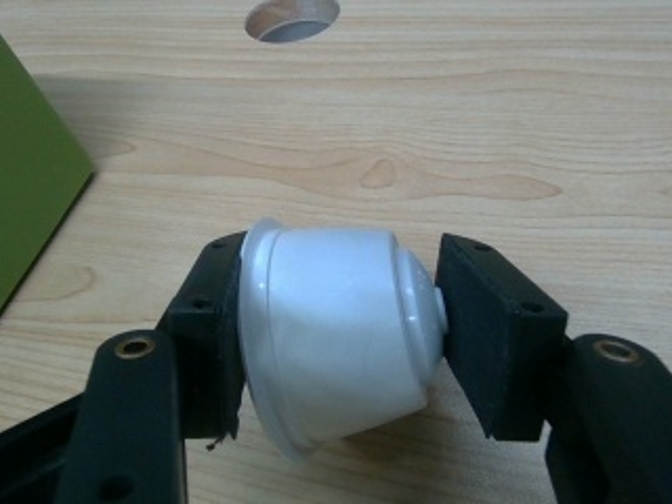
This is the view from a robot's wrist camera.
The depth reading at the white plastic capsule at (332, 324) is 82 mm.
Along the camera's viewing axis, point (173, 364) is 63 mm out.
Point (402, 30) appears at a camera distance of 218 mm.
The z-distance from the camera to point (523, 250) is 141 mm.
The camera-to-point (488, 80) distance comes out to 189 mm.
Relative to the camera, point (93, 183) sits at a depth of 180 mm.
